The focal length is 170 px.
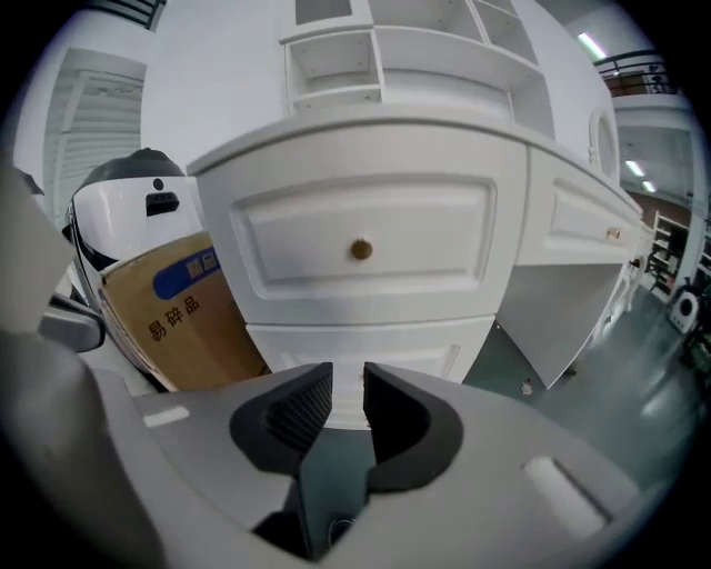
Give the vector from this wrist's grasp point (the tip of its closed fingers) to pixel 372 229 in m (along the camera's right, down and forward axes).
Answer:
(0.026, -0.105, 0.053)

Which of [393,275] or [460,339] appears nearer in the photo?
[393,275]

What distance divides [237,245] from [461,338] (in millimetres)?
330

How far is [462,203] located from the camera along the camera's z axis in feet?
0.457

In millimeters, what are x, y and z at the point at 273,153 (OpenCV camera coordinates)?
(-75, -121, 127)

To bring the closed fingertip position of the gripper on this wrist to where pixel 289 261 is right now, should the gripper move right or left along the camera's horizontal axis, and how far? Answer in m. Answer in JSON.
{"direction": "left", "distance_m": 0.065}

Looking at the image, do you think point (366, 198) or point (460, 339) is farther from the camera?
point (460, 339)

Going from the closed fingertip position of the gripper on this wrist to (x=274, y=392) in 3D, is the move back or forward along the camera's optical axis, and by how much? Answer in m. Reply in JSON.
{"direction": "back", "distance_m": 0.050}

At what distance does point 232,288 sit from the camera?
20.7cm

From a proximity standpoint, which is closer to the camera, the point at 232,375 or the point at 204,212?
the point at 204,212

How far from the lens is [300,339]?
237 millimetres

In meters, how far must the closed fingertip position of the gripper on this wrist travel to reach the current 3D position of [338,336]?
0.124

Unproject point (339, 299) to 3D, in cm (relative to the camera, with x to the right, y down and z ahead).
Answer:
(-1.7, 2.1, 20.1)

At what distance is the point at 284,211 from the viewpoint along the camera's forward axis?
0.155m

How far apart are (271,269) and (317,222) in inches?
3.19

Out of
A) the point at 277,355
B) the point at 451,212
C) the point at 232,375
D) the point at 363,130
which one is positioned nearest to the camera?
the point at 363,130

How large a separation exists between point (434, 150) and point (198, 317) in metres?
0.575

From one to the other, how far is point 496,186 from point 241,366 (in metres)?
0.745

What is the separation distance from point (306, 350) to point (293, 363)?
5.3cm

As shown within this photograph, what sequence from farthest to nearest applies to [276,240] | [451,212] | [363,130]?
[276,240]
[451,212]
[363,130]

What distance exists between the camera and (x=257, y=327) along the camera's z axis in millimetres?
235

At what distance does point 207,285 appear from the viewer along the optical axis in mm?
380

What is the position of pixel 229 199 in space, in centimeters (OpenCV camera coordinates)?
(-13.6, -9.2, 14.9)

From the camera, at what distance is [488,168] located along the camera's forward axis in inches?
4.64

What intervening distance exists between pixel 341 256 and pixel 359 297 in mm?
54

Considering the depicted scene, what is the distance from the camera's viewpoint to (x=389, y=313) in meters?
0.205

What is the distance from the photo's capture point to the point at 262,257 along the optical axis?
0.595ft
